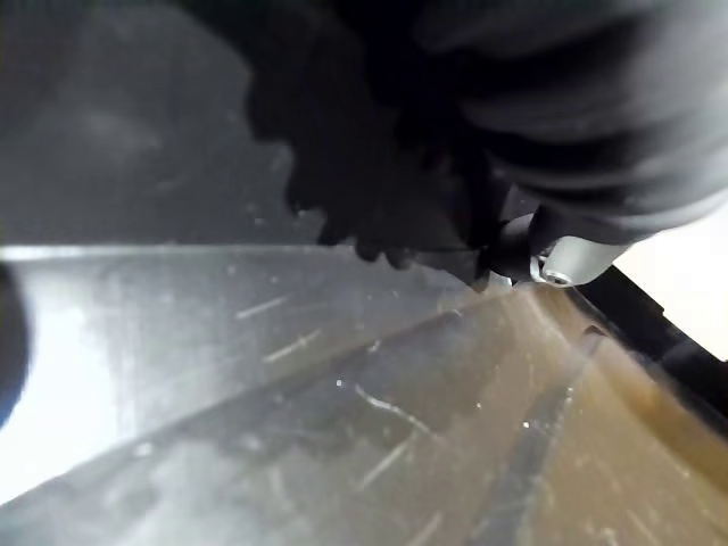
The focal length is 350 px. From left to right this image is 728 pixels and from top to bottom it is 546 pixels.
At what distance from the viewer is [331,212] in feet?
0.288

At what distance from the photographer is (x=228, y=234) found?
71 mm

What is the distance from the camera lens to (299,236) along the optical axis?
83 millimetres

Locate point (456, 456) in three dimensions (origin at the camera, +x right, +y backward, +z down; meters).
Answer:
(0.022, -0.091, 0.042)

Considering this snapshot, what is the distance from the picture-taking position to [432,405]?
98mm

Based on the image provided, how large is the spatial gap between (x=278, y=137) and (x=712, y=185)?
0.089m

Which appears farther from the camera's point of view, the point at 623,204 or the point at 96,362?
the point at 623,204

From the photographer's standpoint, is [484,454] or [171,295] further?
[484,454]

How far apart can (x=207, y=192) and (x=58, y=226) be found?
0.022m

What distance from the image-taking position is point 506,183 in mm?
140

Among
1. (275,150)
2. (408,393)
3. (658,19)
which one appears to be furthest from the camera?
(408,393)

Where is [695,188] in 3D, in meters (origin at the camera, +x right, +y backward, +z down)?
(0.067, -0.073, -0.022)

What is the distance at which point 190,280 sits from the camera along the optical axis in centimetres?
6.6

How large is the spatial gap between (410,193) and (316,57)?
0.047m

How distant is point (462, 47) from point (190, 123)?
0.051 meters

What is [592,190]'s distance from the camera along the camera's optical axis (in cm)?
8.0

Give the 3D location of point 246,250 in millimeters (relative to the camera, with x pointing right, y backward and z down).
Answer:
(-27, -76, -9)

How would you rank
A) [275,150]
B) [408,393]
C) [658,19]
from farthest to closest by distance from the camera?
[408,393], [275,150], [658,19]

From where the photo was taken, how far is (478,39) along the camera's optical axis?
63 mm

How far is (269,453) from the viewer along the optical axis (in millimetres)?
64

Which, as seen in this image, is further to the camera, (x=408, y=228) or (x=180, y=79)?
(x=408, y=228)

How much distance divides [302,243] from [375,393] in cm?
4.1
